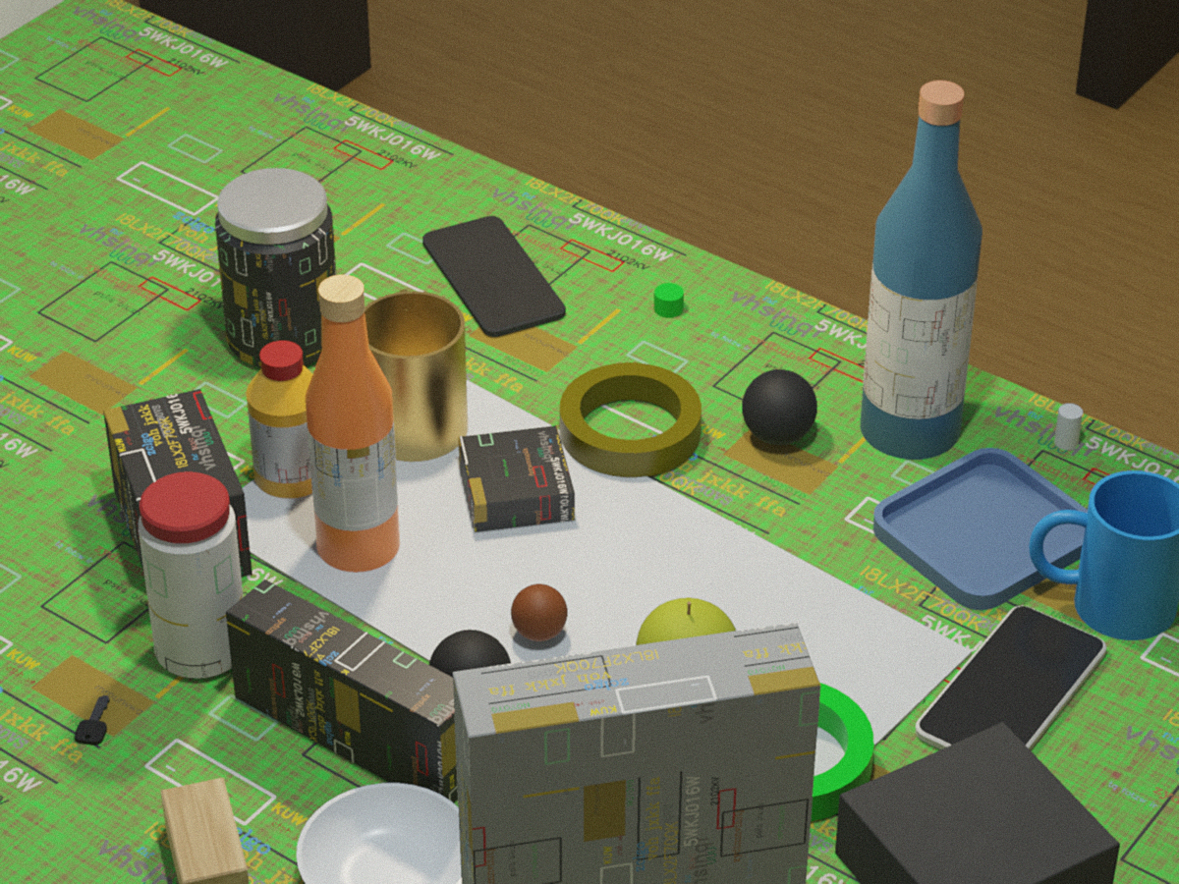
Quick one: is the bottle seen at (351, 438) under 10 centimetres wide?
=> Yes.
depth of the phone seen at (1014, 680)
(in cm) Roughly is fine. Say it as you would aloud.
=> One hundred ninety-seven centimetres.
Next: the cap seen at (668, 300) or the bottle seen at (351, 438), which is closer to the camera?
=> The bottle.
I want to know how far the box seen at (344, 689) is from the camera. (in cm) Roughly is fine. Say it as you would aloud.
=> One hundred eighty-eight centimetres.
